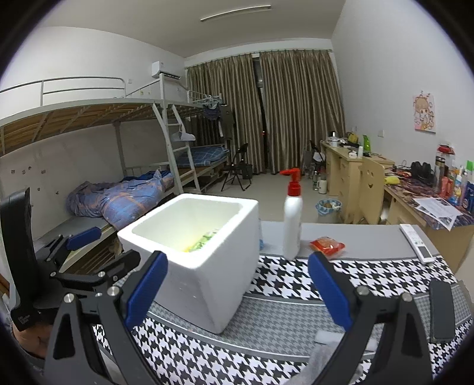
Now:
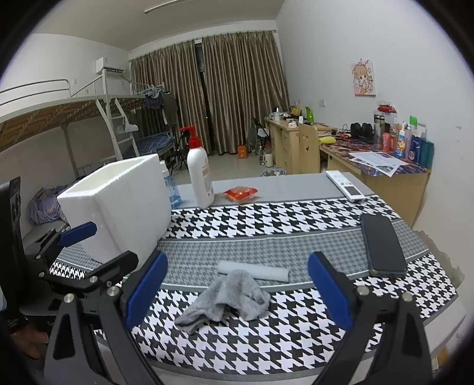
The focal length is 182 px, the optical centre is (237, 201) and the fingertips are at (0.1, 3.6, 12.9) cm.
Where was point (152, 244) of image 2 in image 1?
[238, 302]
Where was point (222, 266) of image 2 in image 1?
[319, 336]
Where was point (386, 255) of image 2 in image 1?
[444, 323]
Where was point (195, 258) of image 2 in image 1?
[288, 323]
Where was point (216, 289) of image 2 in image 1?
[317, 362]
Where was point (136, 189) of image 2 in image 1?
[235, 251]
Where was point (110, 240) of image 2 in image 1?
[202, 310]
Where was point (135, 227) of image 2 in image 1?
[229, 290]
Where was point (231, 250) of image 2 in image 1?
[325, 317]
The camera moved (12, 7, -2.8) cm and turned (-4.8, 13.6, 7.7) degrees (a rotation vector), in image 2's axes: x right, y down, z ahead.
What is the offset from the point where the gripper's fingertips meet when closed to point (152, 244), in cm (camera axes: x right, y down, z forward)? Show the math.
Same point in image 1: (238, 302)
Lens distortion: too large to triangulate
Depth by eye ≈ 31.8 cm
Right of the camera ≈ -16.4 cm
Down from the camera ≈ 8.2 cm
Offset = (right, down, depth) − fingertips = (-16.4, 8.2, 31.8) − (0.1, 3.6, 12.9) = (-16.5, 4.6, 18.9) cm
If I closed now, would that point be between the fingertips? no
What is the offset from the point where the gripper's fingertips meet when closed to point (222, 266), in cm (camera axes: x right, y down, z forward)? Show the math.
Same point in image 1: (319, 336)
Lens distortion: too large to triangulate
Depth by eye ≈ 26.2 cm
Right of the camera ≈ -2.3 cm
Down from the camera ≈ 9.8 cm
Offset = (right, down, depth) − fingertips = (-2.3, 9.8, 26.2) − (0.1, 3.6, 12.9) = (-2.4, 6.2, 13.3) cm
If I closed now, would that point be between the fingertips? no
